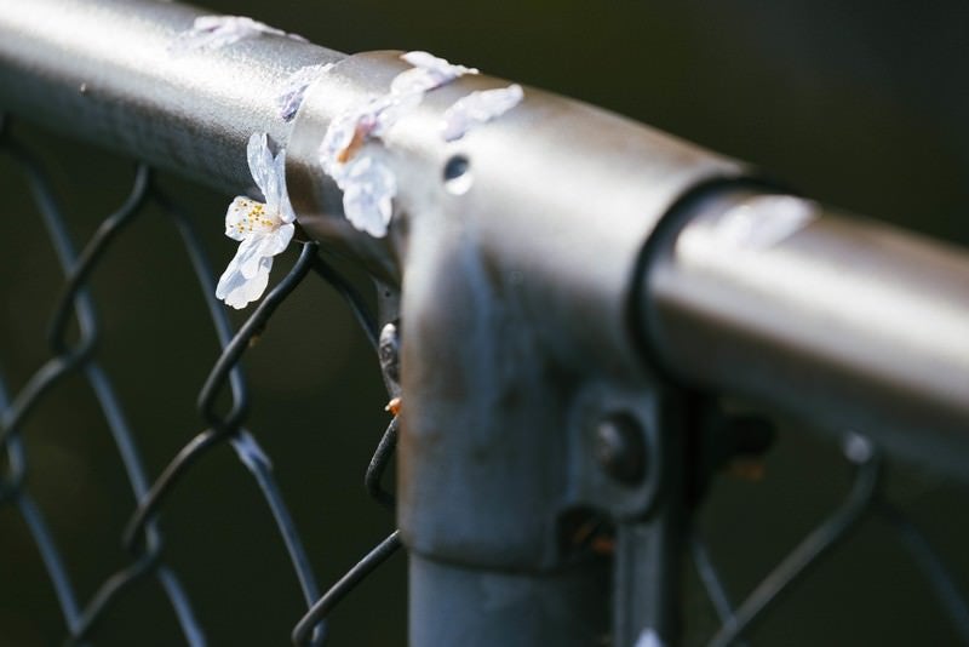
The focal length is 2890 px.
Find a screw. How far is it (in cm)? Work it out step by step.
Pixel: (621, 448)
Opposite edges: (613, 414), (630, 484)
Span in pixels = sqrt((630 - 613)^2 + (484 - 414)^2) = 72 px
Actual span: about 1.3 cm
Distance = focal length * actual span / span in pixels = 2890 * 1.3 / 72 = 52.2 cm
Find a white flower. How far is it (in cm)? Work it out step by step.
Pixel: (374, 122)
Opposite edges: (343, 210), (423, 52)
Span in pixels = sqrt((423 - 343)^2 + (210 - 52)^2) = 177 px
Actual span: about 3.7 cm
Distance = focal length * actual span / span in pixels = 2890 * 3.7 / 177 = 60.4 cm
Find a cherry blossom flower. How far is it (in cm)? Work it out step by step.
Pixel: (257, 227)
Opposite edges: (240, 308), (264, 133)
Span in pixels = sqrt((264 - 240)^2 + (308 - 133)^2) = 177 px
Actual span: about 4.0 cm
Distance = focal length * actual span / span in pixels = 2890 * 4.0 / 177 = 65.3 cm
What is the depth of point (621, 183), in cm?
53.9
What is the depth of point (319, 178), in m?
0.618
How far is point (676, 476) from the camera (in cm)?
53.3
